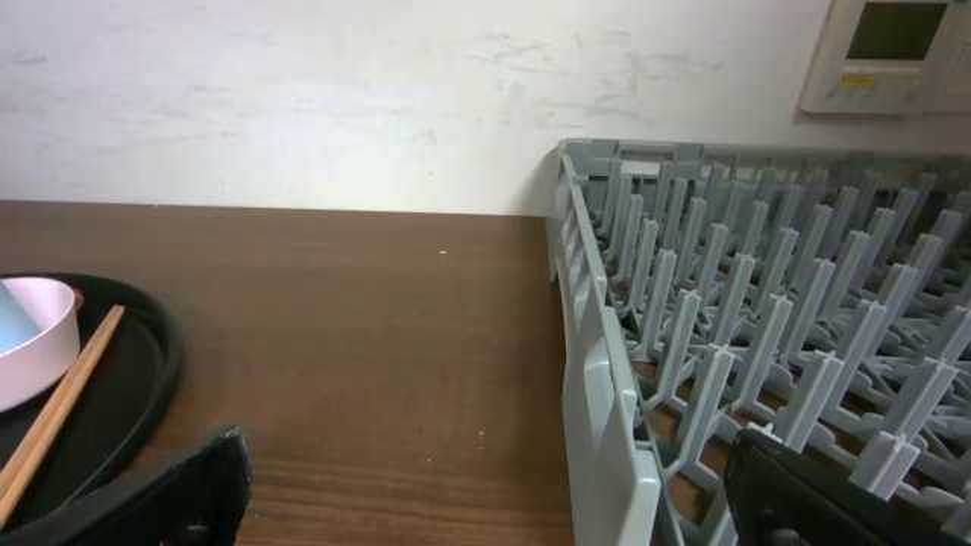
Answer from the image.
**If we want the gripper closer to the chopstick at (62, 396), do we nudge it right or left?**
left

**Which side should the gripper move toward to increase its distance from the dishwasher rack at (709, 270)?**
left

**In the image, to move the chopstick at (62, 396) to the dishwasher rack at (709, 270), is the direction down or up?**
up

